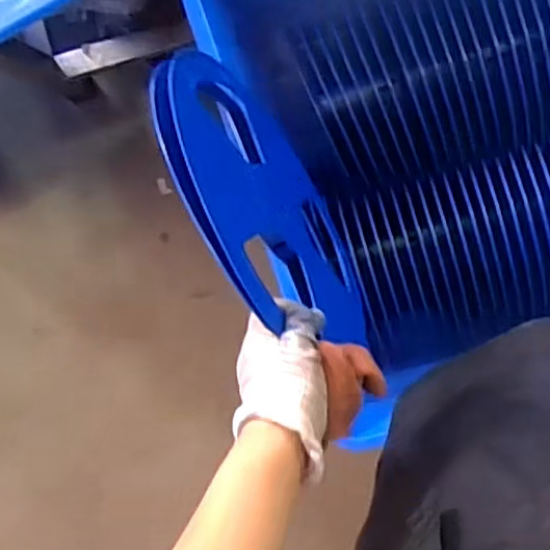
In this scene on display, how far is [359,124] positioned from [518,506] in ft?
1.651

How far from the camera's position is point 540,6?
29.90 inches

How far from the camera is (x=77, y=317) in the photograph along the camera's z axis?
1.401m

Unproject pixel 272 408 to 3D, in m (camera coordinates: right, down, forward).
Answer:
(0.001, 0.091, 0.477)

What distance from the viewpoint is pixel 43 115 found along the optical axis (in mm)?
1279

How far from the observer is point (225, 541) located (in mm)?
425

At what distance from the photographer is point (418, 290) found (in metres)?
0.872

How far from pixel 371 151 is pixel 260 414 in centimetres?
44.8

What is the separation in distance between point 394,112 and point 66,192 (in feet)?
2.436

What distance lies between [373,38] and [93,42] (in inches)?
21.56

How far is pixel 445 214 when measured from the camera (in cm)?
85.0

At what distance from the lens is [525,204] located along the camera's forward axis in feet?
2.720

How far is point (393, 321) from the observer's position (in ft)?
2.915

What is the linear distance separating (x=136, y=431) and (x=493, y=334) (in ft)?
2.848

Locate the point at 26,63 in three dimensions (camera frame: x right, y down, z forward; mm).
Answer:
(-386, -333, 1169)

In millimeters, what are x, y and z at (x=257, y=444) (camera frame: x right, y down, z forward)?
(-9, 113, 463)

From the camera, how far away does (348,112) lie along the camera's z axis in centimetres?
81.2
